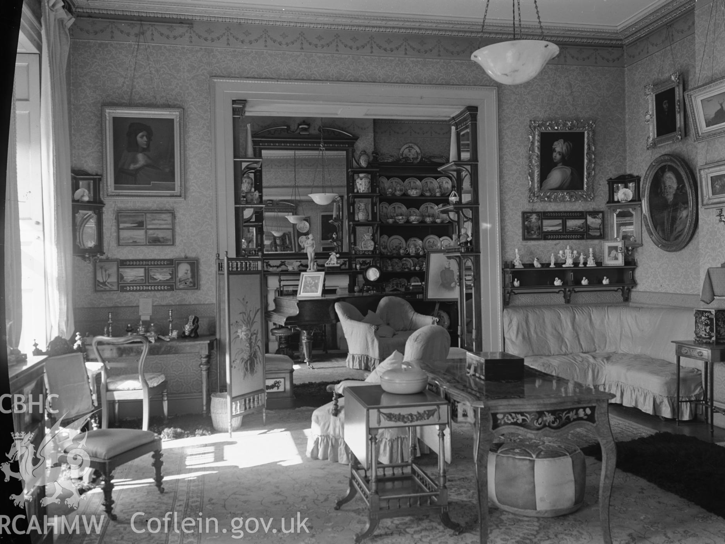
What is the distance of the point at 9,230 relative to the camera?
4274 mm

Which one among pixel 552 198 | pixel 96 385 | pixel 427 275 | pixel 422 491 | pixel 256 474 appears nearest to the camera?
pixel 422 491

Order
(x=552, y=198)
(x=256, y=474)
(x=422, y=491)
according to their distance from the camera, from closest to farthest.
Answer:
(x=422, y=491), (x=256, y=474), (x=552, y=198)

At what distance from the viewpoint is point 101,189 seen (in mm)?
6985

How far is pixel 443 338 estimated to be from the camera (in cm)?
535

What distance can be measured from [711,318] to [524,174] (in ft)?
9.95

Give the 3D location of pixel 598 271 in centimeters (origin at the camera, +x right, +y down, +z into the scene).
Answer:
(322, -1, 830)

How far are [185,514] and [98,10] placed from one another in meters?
5.66

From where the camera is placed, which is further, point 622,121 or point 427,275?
point 427,275

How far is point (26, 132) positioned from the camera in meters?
5.61

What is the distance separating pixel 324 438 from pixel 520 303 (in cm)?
388

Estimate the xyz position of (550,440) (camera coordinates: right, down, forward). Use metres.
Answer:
(1.41, 1.26, 4.55)

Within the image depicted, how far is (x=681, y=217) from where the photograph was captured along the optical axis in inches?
286

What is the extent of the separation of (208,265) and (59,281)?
1740 millimetres

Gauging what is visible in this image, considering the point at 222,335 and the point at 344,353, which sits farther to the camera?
the point at 344,353

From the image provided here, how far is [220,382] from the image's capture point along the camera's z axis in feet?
23.2

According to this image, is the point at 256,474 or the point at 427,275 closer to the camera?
the point at 256,474

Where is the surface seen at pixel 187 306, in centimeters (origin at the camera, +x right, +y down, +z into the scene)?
(-208, 41, 721)

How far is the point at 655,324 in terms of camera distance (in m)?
7.20

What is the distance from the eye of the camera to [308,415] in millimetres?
6942

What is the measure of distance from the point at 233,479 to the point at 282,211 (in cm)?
710

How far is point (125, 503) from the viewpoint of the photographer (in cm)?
437

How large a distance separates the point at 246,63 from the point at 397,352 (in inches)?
166
